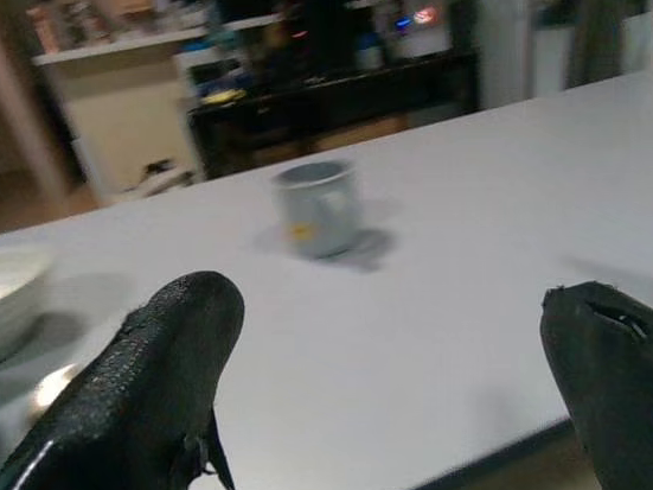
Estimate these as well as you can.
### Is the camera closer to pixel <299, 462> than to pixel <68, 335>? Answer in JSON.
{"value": true}

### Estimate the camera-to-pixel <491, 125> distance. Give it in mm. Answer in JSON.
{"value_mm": 824}

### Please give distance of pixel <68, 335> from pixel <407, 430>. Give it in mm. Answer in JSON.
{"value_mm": 310}

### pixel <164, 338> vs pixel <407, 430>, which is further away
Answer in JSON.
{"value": "pixel <407, 430>"}

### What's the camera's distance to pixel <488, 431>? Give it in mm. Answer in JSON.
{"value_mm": 241}

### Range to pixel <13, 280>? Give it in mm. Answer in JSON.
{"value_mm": 460}

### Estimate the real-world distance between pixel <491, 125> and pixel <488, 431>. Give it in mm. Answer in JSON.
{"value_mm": 686}

